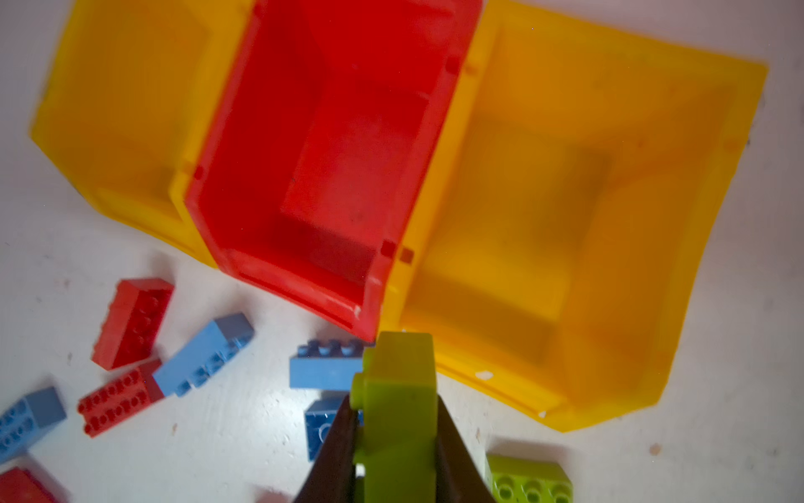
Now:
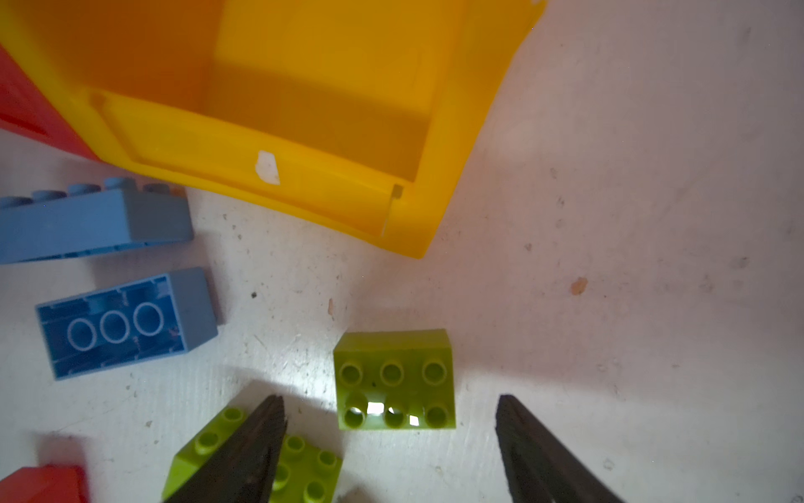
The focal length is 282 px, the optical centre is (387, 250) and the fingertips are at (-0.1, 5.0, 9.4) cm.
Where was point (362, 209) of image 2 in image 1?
[535, 404]
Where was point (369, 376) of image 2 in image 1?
[518, 496]
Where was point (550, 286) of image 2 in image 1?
[634, 446]
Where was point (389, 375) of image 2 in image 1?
[530, 498]
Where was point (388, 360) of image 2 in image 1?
[530, 488]
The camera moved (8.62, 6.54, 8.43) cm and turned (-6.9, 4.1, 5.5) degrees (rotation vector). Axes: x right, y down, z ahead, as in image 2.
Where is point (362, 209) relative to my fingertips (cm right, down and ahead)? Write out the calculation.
In image 1: (535, 404)
Lens distortion: small
With the camera's turn undone = (535, 404) rotated by (6.9, -4.1, -5.5) degrees = (515, 346)
Parallax in x = 515 - 362 = 153 px
Pixels from centre = 515 - 387 = 128 px
Depth = (focal length · move right - pixels from centre · move ahead) / parallax = (282 · 8.62 - 128 · 8.43) / 153 = (2430.84 - 1079.04) / 153 = 1351.8 / 153 = 8.8 cm
Right of the camera = (x - centre x) · depth / focal length = (362 - 387) · 8.8 / 282 = -0.8 cm
Down from the camera = (y - centre y) · depth / focal length = (209 - 250) · 8.8 / 282 = -1.3 cm
Offset = (right, down, depth) - fingertips = (-0.8, -1.3, 8.8) - (-0.1, 5.0, 9.4) = (-0.7, -6.3, -0.6) cm
Is that point where the fingertips would close? no
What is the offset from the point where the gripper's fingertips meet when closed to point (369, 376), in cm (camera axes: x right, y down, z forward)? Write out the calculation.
In image 1: (518, 496)
Lens distortion: small
With the camera's turn undone = (518, 496) rotated by (6.9, -4.1, -5.5) degrees = (503, 425)
Parallax in x = 503 - 369 = 134 px
Pixels from centre = 503 - 387 = 116 px
Depth = (focal length · move right - pixels from centre · move ahead) / parallax = (282 · 8.62 - 116 · 8.43) / 134 = (2430.84 - 977.88) / 134 = 1452.96 / 134 = 10.8 cm
Right of the camera ≈ -0.7 cm
Down from the camera ≈ 4.5 cm
Offset = (right, down, depth) - fingertips = (-0.7, 4.5, 10.8) - (-0.1, 5.0, 9.4) = (-0.6, -0.5, 1.4) cm
Is that point where the fingertips would close? maybe
